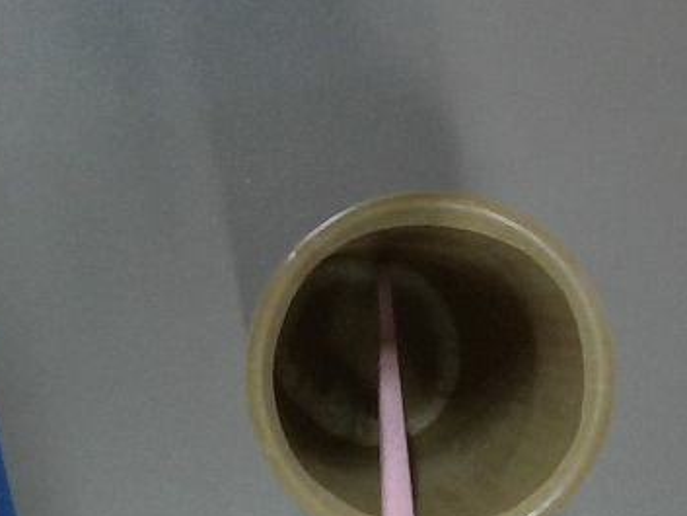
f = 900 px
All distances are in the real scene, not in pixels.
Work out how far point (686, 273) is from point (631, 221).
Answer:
1.1 inches
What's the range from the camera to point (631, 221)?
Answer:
13.0 inches
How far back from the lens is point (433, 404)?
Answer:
12.3 inches
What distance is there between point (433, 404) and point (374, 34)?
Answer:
5.3 inches
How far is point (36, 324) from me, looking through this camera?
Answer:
12.3 inches
